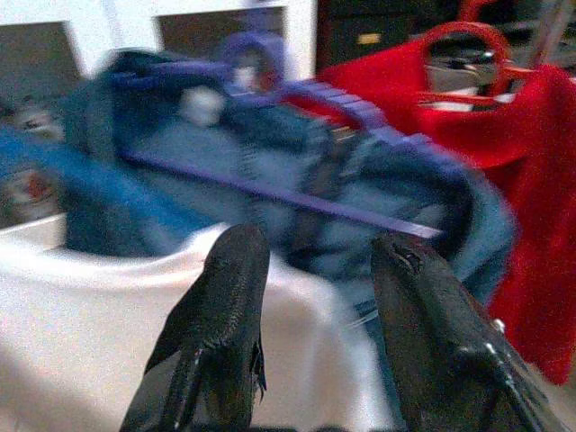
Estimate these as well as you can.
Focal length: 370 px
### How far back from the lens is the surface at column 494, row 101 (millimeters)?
308 mm.

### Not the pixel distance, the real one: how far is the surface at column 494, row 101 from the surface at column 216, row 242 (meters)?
0.308 m.

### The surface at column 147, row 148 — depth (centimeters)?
26.7 cm.

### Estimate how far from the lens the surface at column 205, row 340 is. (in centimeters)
6.0 cm.

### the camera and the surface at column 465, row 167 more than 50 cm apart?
No.

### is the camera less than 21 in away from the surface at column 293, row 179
Yes.

